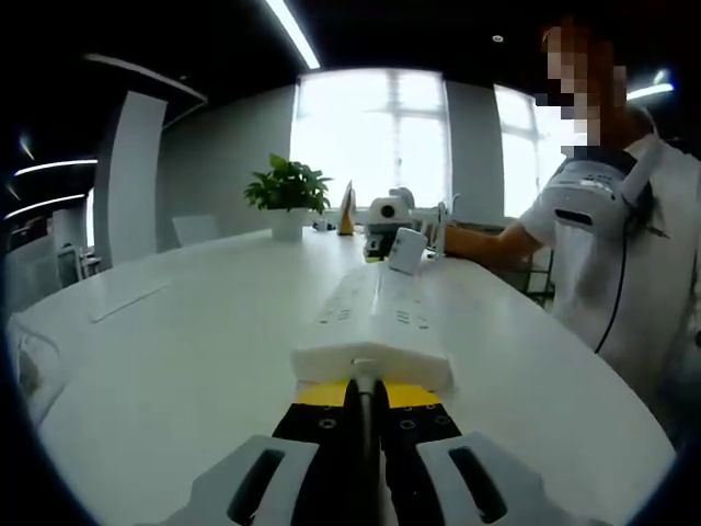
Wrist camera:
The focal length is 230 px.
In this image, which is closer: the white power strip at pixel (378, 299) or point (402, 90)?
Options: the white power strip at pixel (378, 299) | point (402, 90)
the white power strip at pixel (378, 299)

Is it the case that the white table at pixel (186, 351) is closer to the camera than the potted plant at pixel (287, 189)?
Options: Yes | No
Yes

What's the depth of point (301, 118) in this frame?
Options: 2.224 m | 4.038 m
2.224 m

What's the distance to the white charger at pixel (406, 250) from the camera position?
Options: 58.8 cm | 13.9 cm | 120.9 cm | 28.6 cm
28.6 cm

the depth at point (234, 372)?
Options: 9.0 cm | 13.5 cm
13.5 cm

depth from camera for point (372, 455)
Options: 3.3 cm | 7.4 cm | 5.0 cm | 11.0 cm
7.4 cm

